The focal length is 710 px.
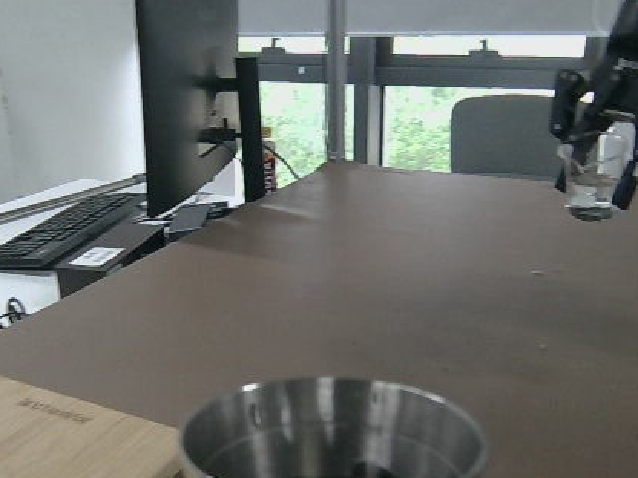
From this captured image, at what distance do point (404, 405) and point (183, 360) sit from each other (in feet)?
1.853

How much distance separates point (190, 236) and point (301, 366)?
1.399ft

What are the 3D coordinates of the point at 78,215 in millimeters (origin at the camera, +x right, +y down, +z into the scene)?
(-476, -48, 1391)

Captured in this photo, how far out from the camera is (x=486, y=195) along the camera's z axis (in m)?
1.269

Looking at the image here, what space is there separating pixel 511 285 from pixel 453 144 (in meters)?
1.580

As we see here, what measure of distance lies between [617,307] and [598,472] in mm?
326

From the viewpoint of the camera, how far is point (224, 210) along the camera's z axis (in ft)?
4.413

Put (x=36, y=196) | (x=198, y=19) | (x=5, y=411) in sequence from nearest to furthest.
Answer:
(x=5, y=411)
(x=198, y=19)
(x=36, y=196)

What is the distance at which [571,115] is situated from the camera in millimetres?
663

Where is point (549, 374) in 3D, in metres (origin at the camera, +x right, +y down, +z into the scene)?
(0.208, 0.123, 0.655)

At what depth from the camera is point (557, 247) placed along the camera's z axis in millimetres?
998

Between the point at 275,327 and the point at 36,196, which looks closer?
the point at 275,327

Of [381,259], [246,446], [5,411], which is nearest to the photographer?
[246,446]

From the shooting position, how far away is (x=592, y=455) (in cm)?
53.5

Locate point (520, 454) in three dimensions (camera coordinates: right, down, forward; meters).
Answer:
(0.150, 0.161, 0.535)

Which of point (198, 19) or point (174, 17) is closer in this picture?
point (174, 17)

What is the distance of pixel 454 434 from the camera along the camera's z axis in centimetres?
11.5

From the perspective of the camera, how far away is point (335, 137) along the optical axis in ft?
4.837

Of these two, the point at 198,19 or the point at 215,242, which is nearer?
the point at 215,242

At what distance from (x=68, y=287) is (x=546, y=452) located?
2.358 ft

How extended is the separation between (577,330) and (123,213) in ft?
3.119

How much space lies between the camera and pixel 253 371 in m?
0.648

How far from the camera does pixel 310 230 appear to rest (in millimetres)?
1068
